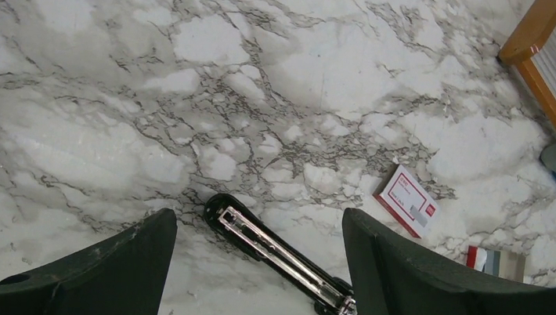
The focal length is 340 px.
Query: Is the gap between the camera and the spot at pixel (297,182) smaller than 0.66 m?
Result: Yes.
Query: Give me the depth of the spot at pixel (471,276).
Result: 7.4 cm.
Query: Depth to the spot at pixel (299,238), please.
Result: 29.1 cm.
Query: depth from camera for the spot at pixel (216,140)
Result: 26.7 cm.
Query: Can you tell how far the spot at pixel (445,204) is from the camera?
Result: 35.5 cm.
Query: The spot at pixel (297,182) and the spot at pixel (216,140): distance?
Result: 7.8 cm.
